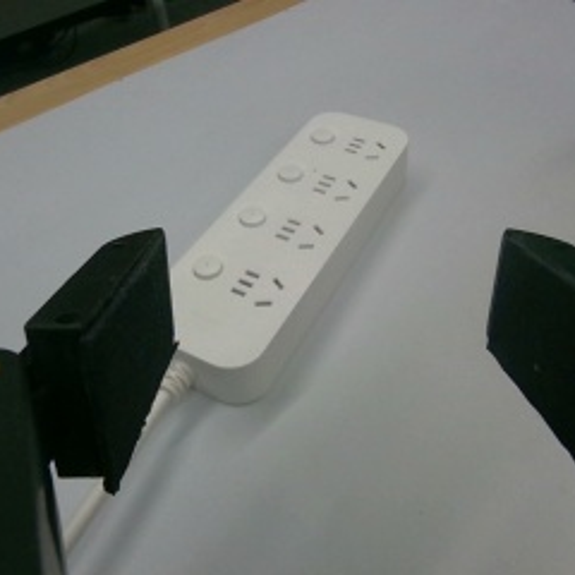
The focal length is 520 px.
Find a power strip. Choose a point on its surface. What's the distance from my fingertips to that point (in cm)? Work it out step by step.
Where the fingertips would meet: pixel (317, 265), depth: about 10.8 cm
Power strip: pixel (257, 274), depth: about 26.0 cm
Ahead = object depth - fingertip depth = 26.0 - 10.8 = 15.2 cm
Right of the fingertips: about -2.3 cm
Down from the fingertips: about -0.2 cm
Distance = sqrt(ahead^2 + right^2 + down^2) = sqrt(15.2^2 + (-2.3)^2 + (-0.2)^2) = 15.4 cm
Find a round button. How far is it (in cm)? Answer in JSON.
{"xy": [207, 267], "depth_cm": 26.3}
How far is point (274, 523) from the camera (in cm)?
21.0
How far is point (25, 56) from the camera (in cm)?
185.6
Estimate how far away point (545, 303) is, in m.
0.09
